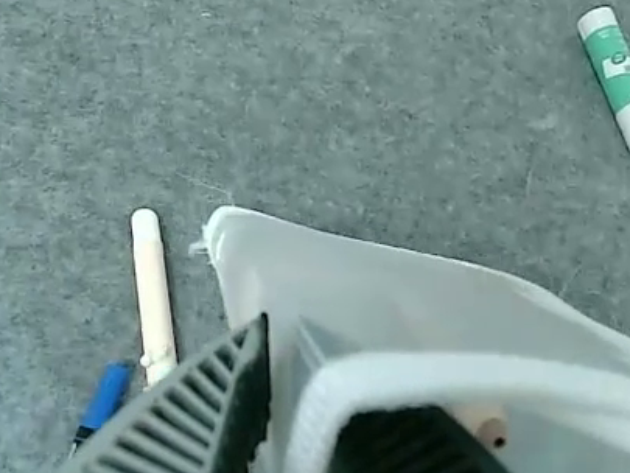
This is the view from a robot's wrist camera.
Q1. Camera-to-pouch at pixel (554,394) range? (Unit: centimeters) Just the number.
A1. 11.8

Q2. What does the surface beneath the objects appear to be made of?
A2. It appears to be made of a felt-like or carpet-like fabric.

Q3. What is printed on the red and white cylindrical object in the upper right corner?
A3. The object is green and white, not red.

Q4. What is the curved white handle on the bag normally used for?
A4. Carrying the bag

